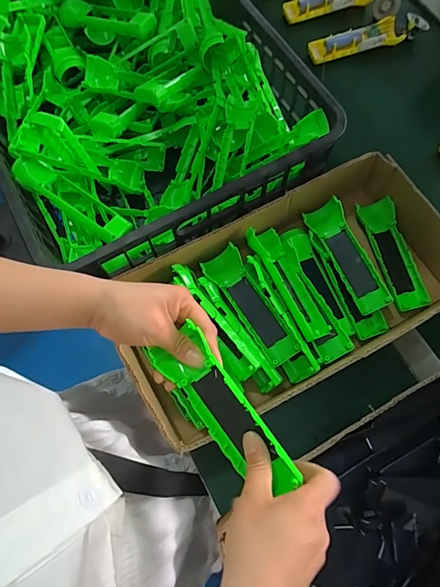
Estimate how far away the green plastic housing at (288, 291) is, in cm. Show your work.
Edges: (251, 229), (318, 338)
True span ~ 16.6 cm
Span in the image = sqrt((318 - 251)**2 + (338 - 229)**2) = 128 px
Focal length ~ 380 px
Distance = focal length * true span / span in the image = 380 * 16.6 / 128 = 49.3 cm
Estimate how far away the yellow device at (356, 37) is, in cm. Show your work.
Edges: (312, 63), (404, 33)
True span ~ 17.5 cm
Span in the image = sqrt((404 - 312)**2 + (63 - 33)**2) = 97 px
Distance = focal length * true span / span in the image = 380 * 17.5 / 97 = 68.6 cm
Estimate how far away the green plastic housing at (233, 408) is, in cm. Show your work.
Edges: (180, 328), (294, 490)
True span ~ 16.7 cm
Span in the image = sqrt((294 - 180)**2 + (490 - 328)**2) = 198 px
Distance = focal length * true span / span in the image = 380 * 16.7 / 198 = 32.1 cm
